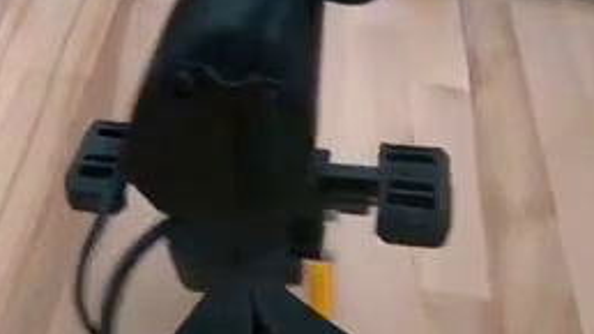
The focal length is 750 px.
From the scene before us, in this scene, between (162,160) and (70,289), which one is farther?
(70,289)

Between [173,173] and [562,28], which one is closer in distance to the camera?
[173,173]

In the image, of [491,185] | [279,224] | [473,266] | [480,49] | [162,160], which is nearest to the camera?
[162,160]

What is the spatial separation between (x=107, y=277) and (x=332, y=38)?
286mm

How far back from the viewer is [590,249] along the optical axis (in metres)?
0.50

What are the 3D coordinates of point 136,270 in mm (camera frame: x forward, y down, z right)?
(415, 59, -92)

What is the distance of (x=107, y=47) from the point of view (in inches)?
21.25

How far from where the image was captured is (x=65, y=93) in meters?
0.50

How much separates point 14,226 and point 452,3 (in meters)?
0.42

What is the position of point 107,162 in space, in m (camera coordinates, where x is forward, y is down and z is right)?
(0.357, -0.002, -0.094)

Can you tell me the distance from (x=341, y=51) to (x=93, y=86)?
7.71 inches

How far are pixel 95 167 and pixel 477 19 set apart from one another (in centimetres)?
40.8

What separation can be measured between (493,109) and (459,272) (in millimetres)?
161

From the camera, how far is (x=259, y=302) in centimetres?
9.6

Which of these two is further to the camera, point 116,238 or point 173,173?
point 116,238

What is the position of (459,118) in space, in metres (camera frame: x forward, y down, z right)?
(0.564, -0.035, 0.114)

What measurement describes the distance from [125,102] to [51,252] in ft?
0.44

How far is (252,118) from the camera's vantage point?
0.743ft

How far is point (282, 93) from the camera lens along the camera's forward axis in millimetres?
223

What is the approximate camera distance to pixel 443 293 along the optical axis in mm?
452

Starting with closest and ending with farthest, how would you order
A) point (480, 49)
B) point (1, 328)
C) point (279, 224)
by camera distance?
1. point (279, 224)
2. point (1, 328)
3. point (480, 49)

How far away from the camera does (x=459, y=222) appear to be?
0.49 metres

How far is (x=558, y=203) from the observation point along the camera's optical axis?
20.63 inches
